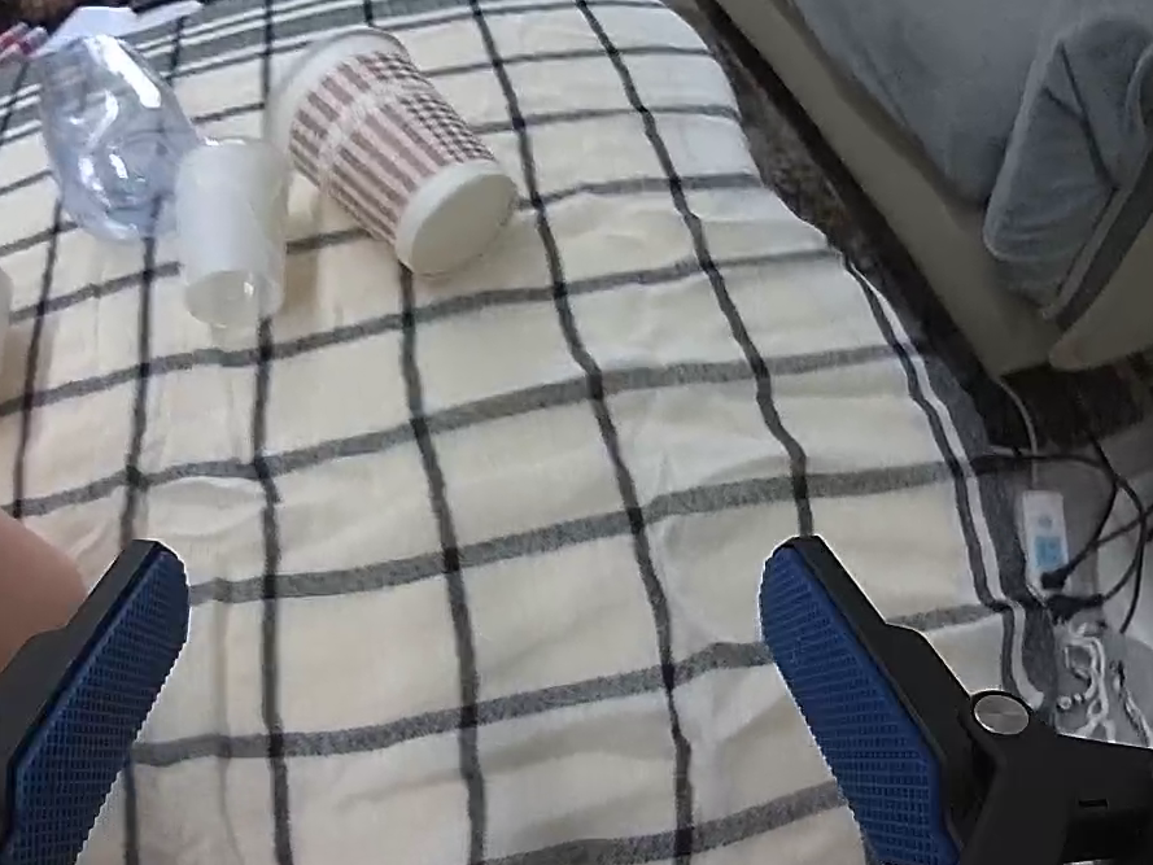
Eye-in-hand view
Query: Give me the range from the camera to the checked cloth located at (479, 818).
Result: 192 mm
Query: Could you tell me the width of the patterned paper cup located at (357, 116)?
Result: 56 mm
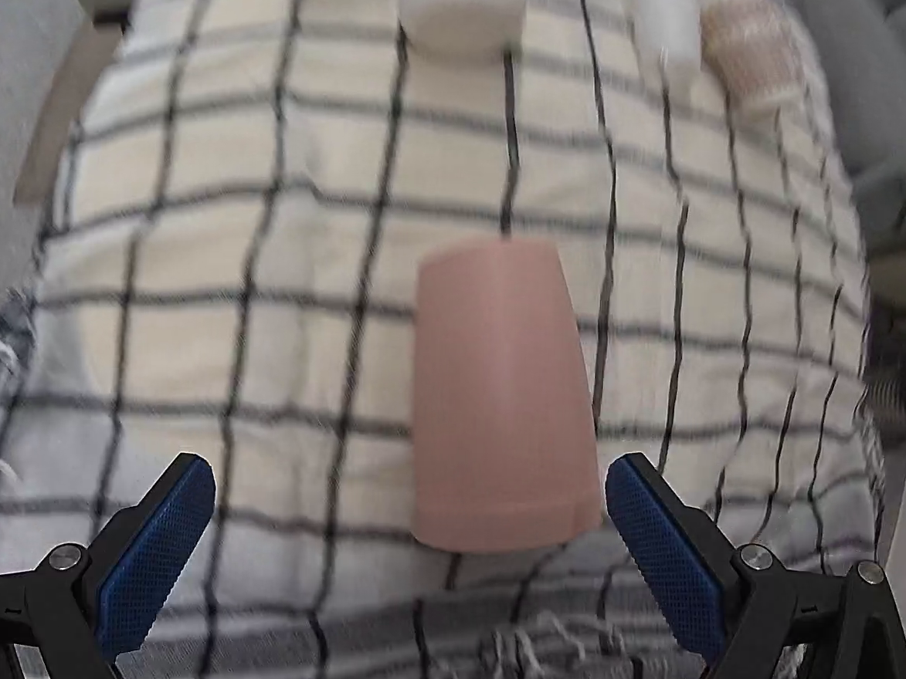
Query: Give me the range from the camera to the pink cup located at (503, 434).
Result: 155 mm
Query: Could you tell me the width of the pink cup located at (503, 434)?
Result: 66 mm
